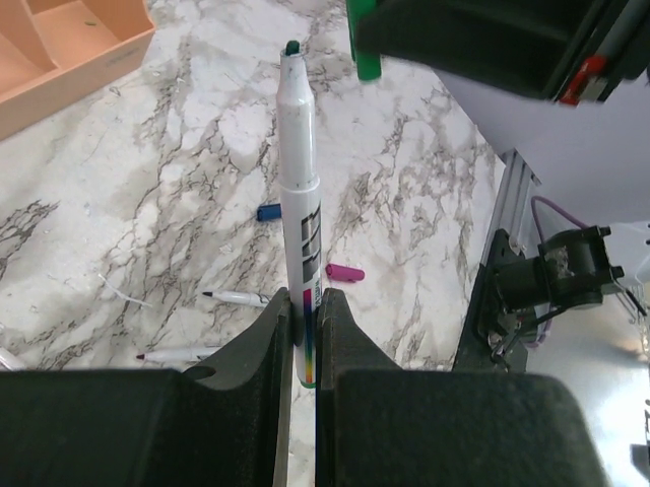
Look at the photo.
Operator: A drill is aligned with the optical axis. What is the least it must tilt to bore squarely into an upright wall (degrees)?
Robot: 48
